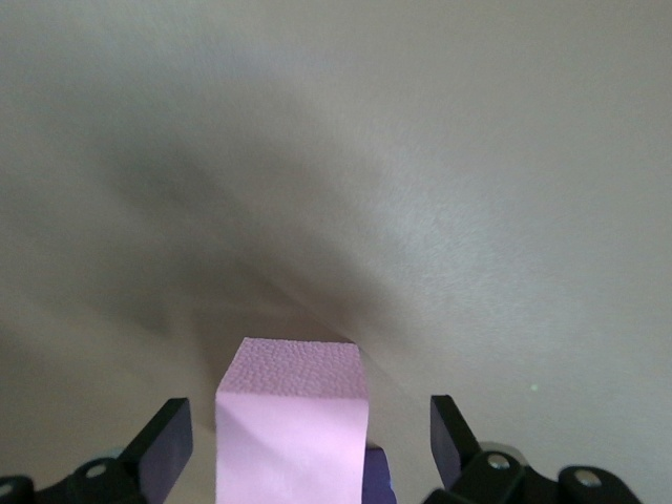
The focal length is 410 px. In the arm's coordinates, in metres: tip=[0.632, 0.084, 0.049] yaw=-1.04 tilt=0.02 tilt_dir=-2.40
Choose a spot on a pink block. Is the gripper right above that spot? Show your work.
Pink block: at (293, 411)
Spot straight below the gripper: (311, 401)
Error right in the image ≈ -0.007 m
Error up in the image ≈ -0.003 m
Image right, in the arm's axes = (cos(yaw), sin(yaw)) = (cos(-1.04), sin(-1.04)) = (0.506, -0.862)
Image up, in the arm's axes = (-sin(yaw), cos(yaw)) = (0.862, 0.506)
Move = error right × image right + error up × image up = -0.007 × (0.506, -0.862) + (-0.003) × (0.862, 0.506) = (-0.006, 0.005) m
New position = tip + move = (0.632, 0.084) + (-0.006, 0.005) = (0.626, 0.089) m
Length of the move = √((-0.006)² + 0.005²) = 0.008 m
Lined up (within 0.02 m)? 0.008 < 0.02, so yes
